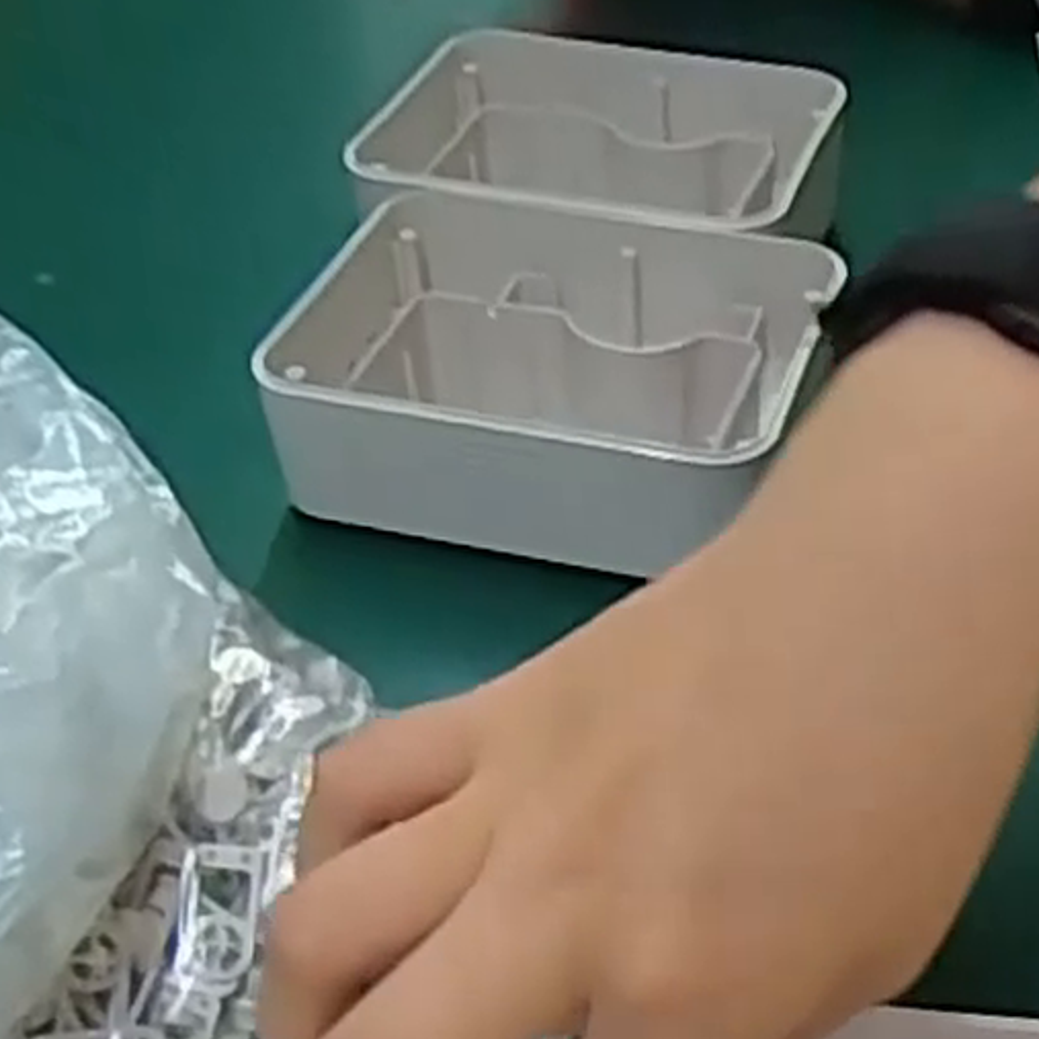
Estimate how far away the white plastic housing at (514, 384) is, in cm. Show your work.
Opposite edges: (266, 339), (792, 422)
True size ~ 13.6 cm
Apparent size = sqrt((792 - 266)**2 + (422 - 339)**2) = 533 px
Focal length ~ 1550 px
Distance from the camera = focal length * true size / apparent size = 1550 * 13.6 / 533 = 39.5 cm
